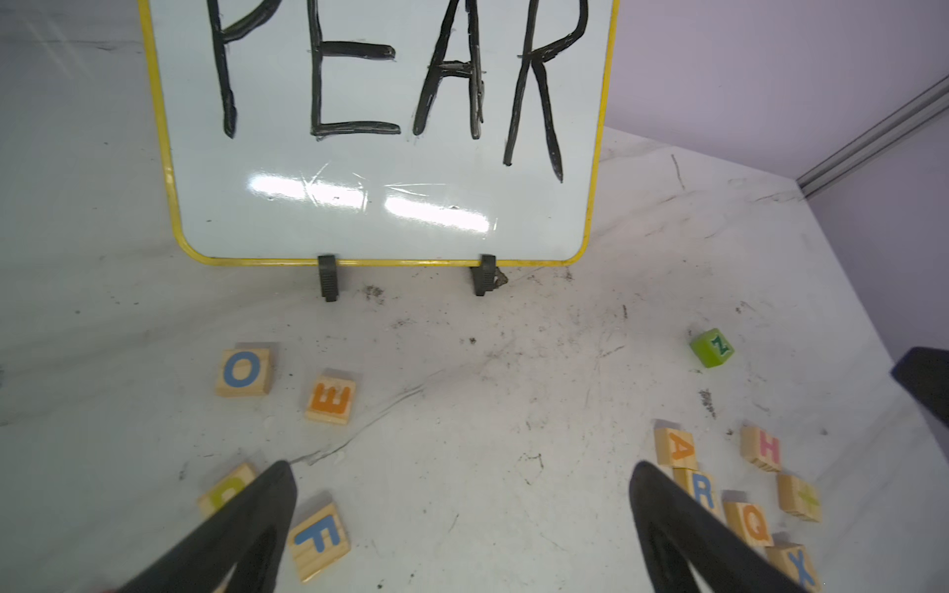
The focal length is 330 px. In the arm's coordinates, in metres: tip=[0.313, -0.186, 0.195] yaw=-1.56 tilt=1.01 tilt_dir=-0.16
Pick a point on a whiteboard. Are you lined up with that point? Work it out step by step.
Whiteboard: pixel (278, 196)
Spot straight below the gripper: (401, 491)
Gap right in the picture ≈ -0.118 m
Gap up in the picture ≈ 0.185 m
Picture right, in the arm's axes = (cos(yaw), sin(yaw)) = (cos(-1.56), sin(-1.56)) = (0.011, -1.000)
Picture up, in the arm's axes = (-sin(yaw), cos(yaw)) = (1.000, 0.011)
Move = gap right * picture right + gap up * picture up = -0.118 * (0.011, -1.000) + 0.185 * (1.000, 0.011) = (0.184, 0.120) m
New position = tip + move = (0.313, -0.186) + (0.184, 0.120) = (0.497, -0.066) m
Length of the move = sqrt(0.184^2 + 0.120^2) = 0.220 m
Lined up (within 0.02 m)? 0.220 >= 0.02, so no
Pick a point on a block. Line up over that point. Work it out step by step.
Block: pixel (318, 542)
Spot straight below the gripper: (401, 491)
Gap right in the picture ≈ -0.050 m
Gap up in the picture ≈ -0.026 m
Picture right, in the arm's axes = (cos(yaw), sin(yaw)) = (cos(-1.56), sin(-1.56)) = (0.011, -1.000)
Picture up, in the arm's axes = (-sin(yaw), cos(yaw)) = (1.000, 0.011)
Move = gap right * picture right + gap up * picture up = -0.050 * (0.011, -1.000) + (-0.026) * (1.000, 0.011) = (-0.027, 0.050) m
New position = tip + move = (0.313, -0.186) + (-0.027, 0.050) = (0.286, -0.136) m
Length of the move = sqrt((-0.027)^2 + 0.050^2) = 0.057 m
Lined up to begin with (within 0.02 m)? 0.057 >= 0.02, so no
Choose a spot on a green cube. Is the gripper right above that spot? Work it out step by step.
Green cube: pixel (713, 349)
Spot straight below the gripper: (401, 491)
Gap right in the picture ≈ 0.317 m
Gap up in the picture ≈ 0.125 m
Picture right, in the arm's axes = (cos(yaw), sin(yaw)) = (cos(-1.56), sin(-1.56)) = (0.011, -1.000)
Picture up, in the arm's axes = (-sin(yaw), cos(yaw)) = (1.000, 0.011)
Move = gap right * picture right + gap up * picture up = 0.317 * (0.011, -1.000) + 0.125 * (1.000, 0.011) = (0.128, -0.316) m
New position = tip + move = (0.313, -0.186) + (0.128, -0.316) = (0.441, -0.502) m
Length of the move = sqrt(0.128^2 + (-0.316)^2) = 0.341 m
Lined up (within 0.02 m)? 0.341 >= 0.02, so no
